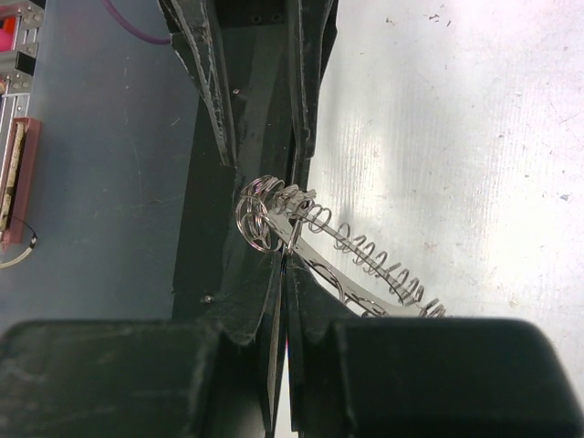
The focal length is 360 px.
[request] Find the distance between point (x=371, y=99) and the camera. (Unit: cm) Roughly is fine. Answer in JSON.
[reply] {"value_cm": 36}
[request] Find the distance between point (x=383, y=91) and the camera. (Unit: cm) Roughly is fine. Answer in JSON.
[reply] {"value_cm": 35}
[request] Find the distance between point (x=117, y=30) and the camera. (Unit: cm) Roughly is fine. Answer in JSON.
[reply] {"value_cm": 53}
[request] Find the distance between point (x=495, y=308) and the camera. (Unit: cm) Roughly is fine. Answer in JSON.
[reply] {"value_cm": 29}
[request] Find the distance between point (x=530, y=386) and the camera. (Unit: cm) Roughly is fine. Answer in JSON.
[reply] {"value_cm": 3}
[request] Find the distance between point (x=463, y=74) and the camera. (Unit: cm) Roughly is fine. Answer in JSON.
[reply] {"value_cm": 32}
